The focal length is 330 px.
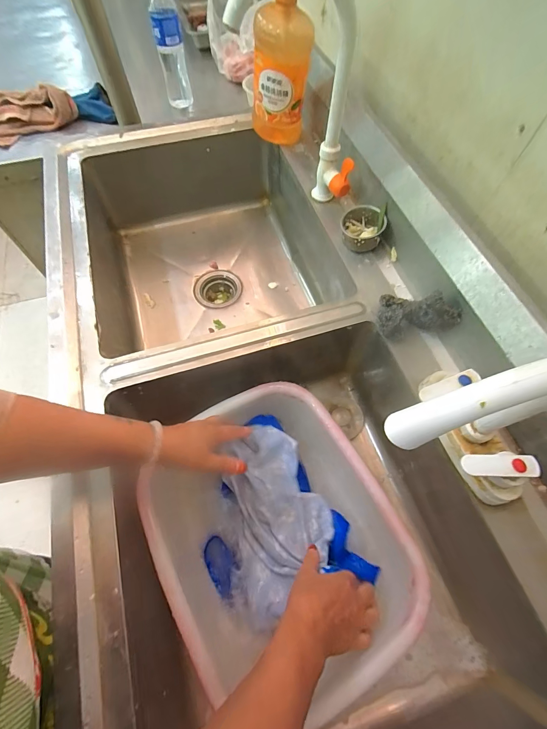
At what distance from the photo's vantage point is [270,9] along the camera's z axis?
1.867ft

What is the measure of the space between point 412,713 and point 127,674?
0.386 metres

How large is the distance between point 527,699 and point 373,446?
350mm

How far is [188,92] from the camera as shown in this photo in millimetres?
844

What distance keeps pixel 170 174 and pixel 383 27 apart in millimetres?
499

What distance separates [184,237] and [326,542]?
2.513 feet

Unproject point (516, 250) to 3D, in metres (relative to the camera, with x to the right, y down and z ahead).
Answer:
(0.334, -0.158, 0.457)

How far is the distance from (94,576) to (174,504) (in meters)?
0.180

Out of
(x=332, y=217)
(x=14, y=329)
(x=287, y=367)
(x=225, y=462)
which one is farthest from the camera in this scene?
(x=14, y=329)

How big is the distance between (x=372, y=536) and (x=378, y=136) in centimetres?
66.1

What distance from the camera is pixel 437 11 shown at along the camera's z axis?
503 mm

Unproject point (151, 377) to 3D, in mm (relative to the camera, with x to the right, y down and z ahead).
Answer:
(-172, 19, 467)

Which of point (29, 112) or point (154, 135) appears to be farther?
point (29, 112)

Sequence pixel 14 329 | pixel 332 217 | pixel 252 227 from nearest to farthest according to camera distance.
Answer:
1. pixel 332 217
2. pixel 252 227
3. pixel 14 329

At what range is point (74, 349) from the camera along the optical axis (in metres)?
0.483

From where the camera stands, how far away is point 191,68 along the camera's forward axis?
1031mm

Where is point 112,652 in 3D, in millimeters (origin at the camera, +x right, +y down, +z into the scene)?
(-159, 284, 327)

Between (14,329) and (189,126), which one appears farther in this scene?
(14,329)

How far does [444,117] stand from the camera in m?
0.539

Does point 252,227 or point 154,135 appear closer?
point 154,135

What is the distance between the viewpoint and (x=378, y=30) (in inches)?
23.36

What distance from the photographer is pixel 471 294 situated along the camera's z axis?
426mm

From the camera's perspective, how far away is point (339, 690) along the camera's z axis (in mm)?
372
